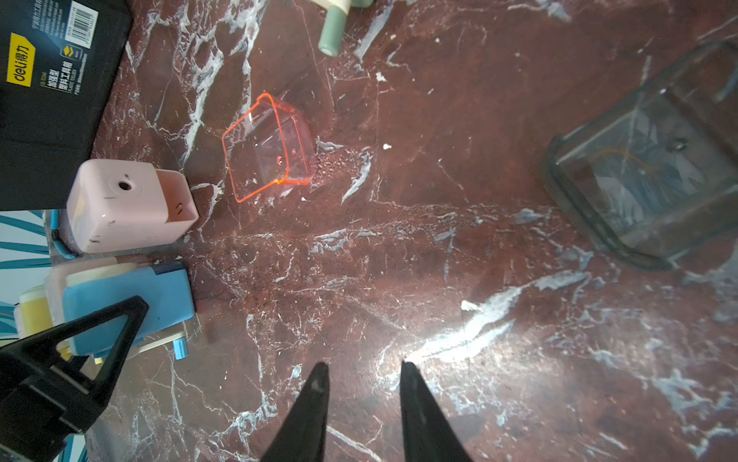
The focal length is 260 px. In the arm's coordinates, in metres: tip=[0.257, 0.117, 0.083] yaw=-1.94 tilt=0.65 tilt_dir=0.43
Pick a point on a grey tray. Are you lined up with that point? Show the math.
Grey tray: pixel (655, 160)
Where the gripper would land if lowered vertically: (421, 312)
Gap right in the image ~ 0.099 m
Gap up in the image ~ 0.077 m
Image right, in the arm's axes = (cos(yaw), sin(yaw)) = (cos(-1.94), sin(-1.94)) = (-0.361, -0.933)
Image up, in the arm's axes = (-sin(yaw), cos(yaw)) = (0.933, -0.361)
Move = gap right * image right + gap up * image up = 0.099 * (-0.361, -0.933) + 0.077 * (0.933, -0.361) = (0.036, -0.120) m
Goal = tip + move = (0.257, 0.117) + (0.036, -0.120) = (0.293, -0.003) m
Distance to move = sqrt(0.036**2 + (-0.120)**2) = 0.125 m
Lined up (within 0.02 m)? 0.125 >= 0.02, so no
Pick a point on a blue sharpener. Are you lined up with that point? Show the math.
Blue sharpener: pixel (160, 296)
Where the gripper would land if lowered vertically: (421, 312)
Gap right in the image ~ -0.251 m
Gap up in the image ~ -0.018 m (measured in the arm's xy plane; from this camera angle, the point appears above the landing spot)
Image right, in the arm's axes = (cos(yaw), sin(yaw)) = (cos(-1.94), sin(-1.94)) = (-0.361, -0.933)
Image up, in the arm's axes = (-sin(yaw), cos(yaw)) = (0.933, -0.361)
Move = gap right * image right + gap up * image up = -0.251 * (-0.361, -0.933) + (-0.018) * (0.933, -0.361) = (0.074, 0.241) m
Goal = tip + move = (0.257, 0.117) + (0.074, 0.241) = (0.331, 0.358) m
Distance to move = sqrt(0.074**2 + 0.241**2) = 0.252 m
Lined up (within 0.02 m)? 0.252 >= 0.02, so no
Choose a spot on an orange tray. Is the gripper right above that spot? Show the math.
Orange tray: pixel (267, 147)
Where the gripper would land if lowered vertically: (421, 312)
Gap right in the image ~ -0.128 m
Gap up in the image ~ 0.108 m
Image right, in the arm's axes = (cos(yaw), sin(yaw)) = (cos(-1.94), sin(-1.94)) = (-0.361, -0.933)
Image up, in the arm's axes = (-sin(yaw), cos(yaw)) = (0.933, -0.361)
Move = gap right * image right + gap up * image up = -0.128 * (-0.361, -0.933) + 0.108 * (0.933, -0.361) = (0.147, 0.080) m
Goal = tip + move = (0.257, 0.117) + (0.147, 0.080) = (0.404, 0.197) m
Distance to move = sqrt(0.147**2 + 0.080**2) = 0.167 m
Lined up (within 0.02 m)? 0.167 >= 0.02, so no
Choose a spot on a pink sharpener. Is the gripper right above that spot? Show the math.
Pink sharpener: pixel (124, 207)
Where the gripper would land if lowered vertically: (421, 312)
Gap right in the image ~ -0.219 m
Gap up in the image ~ 0.061 m
Image right, in the arm's axes = (cos(yaw), sin(yaw)) = (cos(-1.94), sin(-1.94)) = (-0.361, -0.933)
Image up, in the arm's axes = (-sin(yaw), cos(yaw)) = (0.933, -0.361)
Move = gap right * image right + gap up * image up = -0.219 * (-0.361, -0.933) + 0.061 * (0.933, -0.361) = (0.136, 0.182) m
Goal = tip + move = (0.257, 0.117) + (0.136, 0.182) = (0.393, 0.299) m
Distance to move = sqrt(0.136**2 + 0.182**2) = 0.227 m
Lined up (within 0.02 m)? 0.227 >= 0.02, so no
